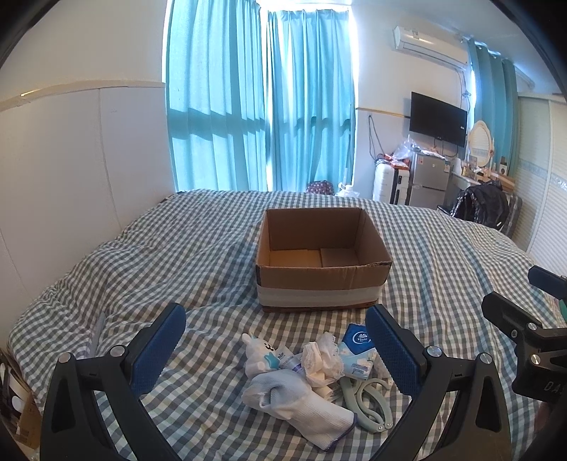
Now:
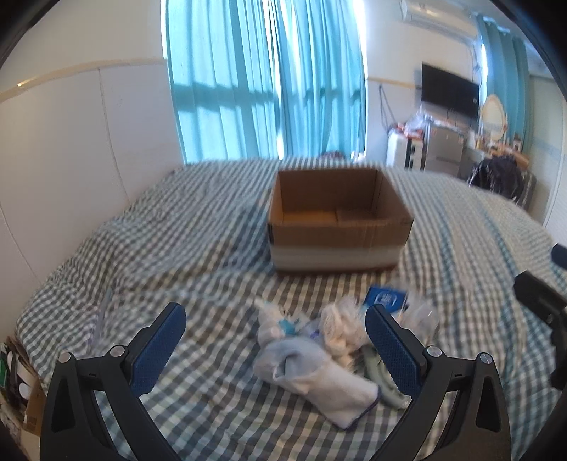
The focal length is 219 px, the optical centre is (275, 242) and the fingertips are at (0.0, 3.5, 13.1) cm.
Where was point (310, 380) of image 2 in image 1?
[293, 408]
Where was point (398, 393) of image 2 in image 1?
[374, 419]
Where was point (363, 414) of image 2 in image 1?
[341, 437]
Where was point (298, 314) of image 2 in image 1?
[282, 348]
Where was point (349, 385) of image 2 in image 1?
[327, 413]
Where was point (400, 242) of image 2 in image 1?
[379, 281]
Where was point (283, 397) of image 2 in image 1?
[269, 422]
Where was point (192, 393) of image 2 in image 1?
[186, 417]
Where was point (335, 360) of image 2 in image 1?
[315, 391]
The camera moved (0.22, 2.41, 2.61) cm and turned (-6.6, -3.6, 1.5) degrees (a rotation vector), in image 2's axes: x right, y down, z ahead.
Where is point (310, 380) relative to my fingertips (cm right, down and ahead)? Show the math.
Same point in image 1: (293, 408)
Lens distortion: too large to triangulate
Depth ~ 16.6 cm
Right of the camera ~ 3.2 cm
Down from the camera ~ 12.3 cm
From the fingertips = (right, down, depth) - fingertips = (3.2, 12.3, 16.6) - (0.0, 3.5, 13.1) = (3.2, 8.8, 3.5) cm
Is that point where the fingertips would close? no
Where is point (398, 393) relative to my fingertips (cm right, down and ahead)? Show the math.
Same point in image 1: (374, 419)
Lens distortion: too large to triangulate
Depth ~ 17.3 cm
Right of the camera ~ 13.9 cm
Down from the camera ~ 17.0 cm
From the fingertips = (right, down, depth) - fingertips = (13.9, 17.0, 17.3) - (0.0, 3.5, 13.1) = (13.9, 13.5, 4.2) cm
Is that point where the fingertips would close? no
